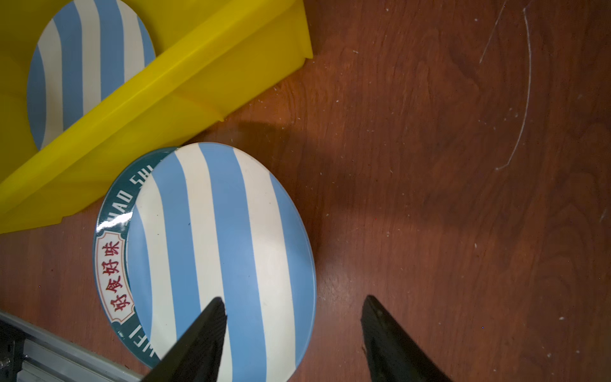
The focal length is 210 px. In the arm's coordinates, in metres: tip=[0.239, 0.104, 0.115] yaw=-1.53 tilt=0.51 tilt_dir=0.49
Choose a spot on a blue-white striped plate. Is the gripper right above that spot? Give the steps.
Blue-white striped plate: at (217, 236)
Where the gripper would land: (310, 263)
Error right in the picture: about -0.083 m
Error up in the picture: about 0.008 m
Picture right, in the arm's axes = (cos(yaw), sin(yaw)) = (cos(-1.53), sin(-1.53)) = (0.041, -0.999)
Picture up, in the arm's axes = (-sin(yaw), cos(yaw)) = (0.999, 0.041)
Move = error right * picture right + error up * picture up = -0.083 * (0.041, -0.999) + 0.008 * (0.999, 0.041) = (0.005, 0.083) m
Goal = tip + move = (0.239, 0.104) + (0.005, 0.083) = (0.244, 0.187) m
Length of the move = sqrt(0.005^2 + 0.083^2) = 0.083 m
Lined up (within 0.02 m)? 0.083 >= 0.02, so no
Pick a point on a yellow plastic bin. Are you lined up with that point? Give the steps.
Yellow plastic bin: at (230, 46)
Where the gripper would land: (310, 263)
Error right in the picture: about -0.041 m
Error up in the picture: about 0.126 m
Picture right, in the arm's axes = (cos(yaw), sin(yaw)) = (cos(-1.53), sin(-1.53)) = (0.041, -0.999)
Picture up, in the arm's axes = (-sin(yaw), cos(yaw)) = (0.999, 0.041)
Move = error right * picture right + error up * picture up = -0.041 * (0.041, -0.999) + 0.126 * (0.999, 0.041) = (0.124, 0.046) m
Goal = tip + move = (0.239, 0.104) + (0.124, 0.046) = (0.363, 0.150) m
Length of the move = sqrt(0.124^2 + 0.046^2) = 0.132 m
Lined up (within 0.02 m)? 0.132 >= 0.02, so no
